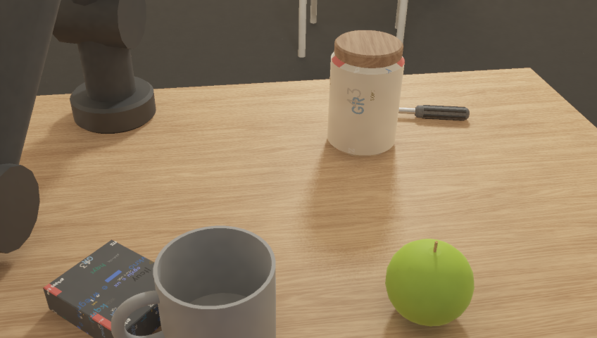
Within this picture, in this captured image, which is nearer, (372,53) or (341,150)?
(372,53)

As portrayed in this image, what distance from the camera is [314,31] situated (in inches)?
106.82

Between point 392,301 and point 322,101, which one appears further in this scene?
point 322,101

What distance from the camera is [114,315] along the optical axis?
45.0cm

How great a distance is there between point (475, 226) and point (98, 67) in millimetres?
470

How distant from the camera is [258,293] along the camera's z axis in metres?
0.444

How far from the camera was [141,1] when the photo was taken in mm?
750

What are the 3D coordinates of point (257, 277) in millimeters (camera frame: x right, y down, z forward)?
(-34, 90, 518)

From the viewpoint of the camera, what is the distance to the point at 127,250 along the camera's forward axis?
556 mm

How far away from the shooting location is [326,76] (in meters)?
2.338

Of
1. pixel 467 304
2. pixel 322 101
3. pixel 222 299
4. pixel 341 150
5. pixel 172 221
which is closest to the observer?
pixel 467 304

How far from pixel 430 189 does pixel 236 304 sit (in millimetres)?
323

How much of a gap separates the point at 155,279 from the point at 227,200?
0.217 meters

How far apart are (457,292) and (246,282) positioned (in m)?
0.175

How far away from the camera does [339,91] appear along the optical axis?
2.300 ft

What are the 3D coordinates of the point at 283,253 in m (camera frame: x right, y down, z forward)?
(-0.014, 0.081, 0.595)

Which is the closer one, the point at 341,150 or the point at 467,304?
the point at 467,304

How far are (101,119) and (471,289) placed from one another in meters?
0.486

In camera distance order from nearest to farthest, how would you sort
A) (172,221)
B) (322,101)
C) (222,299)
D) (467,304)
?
(467,304), (222,299), (172,221), (322,101)

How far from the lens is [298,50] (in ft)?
8.101

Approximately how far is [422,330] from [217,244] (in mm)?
185

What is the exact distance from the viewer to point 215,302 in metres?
0.535

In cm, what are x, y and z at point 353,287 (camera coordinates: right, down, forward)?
(4.9, 10.7, 55.9)
